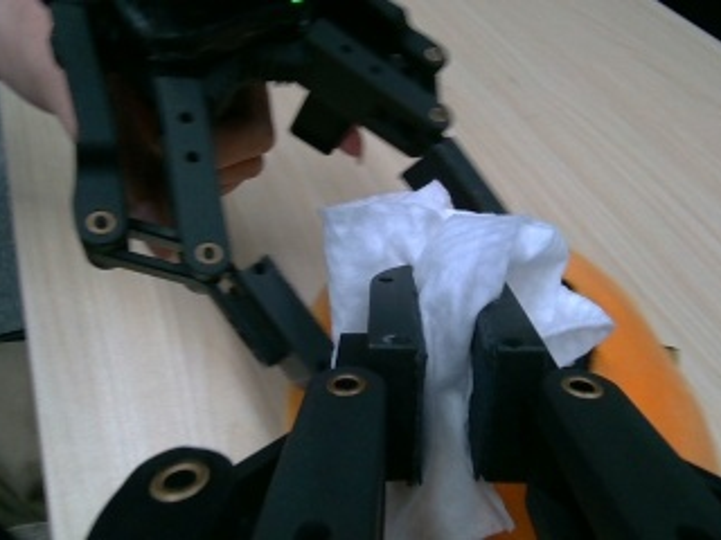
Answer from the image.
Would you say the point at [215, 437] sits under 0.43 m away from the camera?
Yes
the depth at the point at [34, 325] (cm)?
I'd say 22 cm.
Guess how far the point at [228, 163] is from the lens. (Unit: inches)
That's 7 in.
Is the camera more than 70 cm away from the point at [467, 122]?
No
